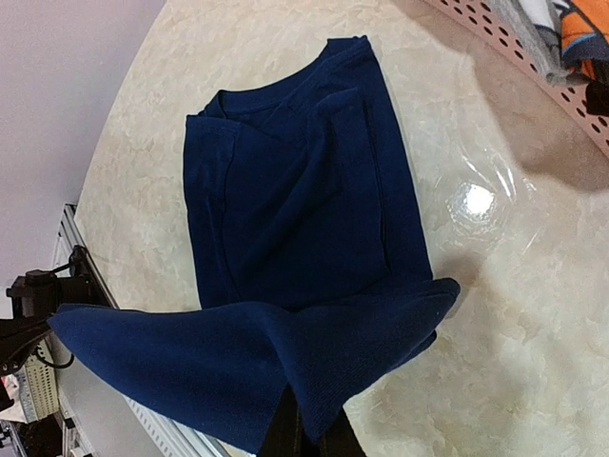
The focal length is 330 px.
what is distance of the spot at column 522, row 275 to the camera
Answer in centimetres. 19.3
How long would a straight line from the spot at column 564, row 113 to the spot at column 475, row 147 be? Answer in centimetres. 8.0
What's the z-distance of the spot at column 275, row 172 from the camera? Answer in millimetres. 281
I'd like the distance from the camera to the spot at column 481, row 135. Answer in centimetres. 21.0
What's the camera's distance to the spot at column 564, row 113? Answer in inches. 7.0
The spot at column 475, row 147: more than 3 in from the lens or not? yes
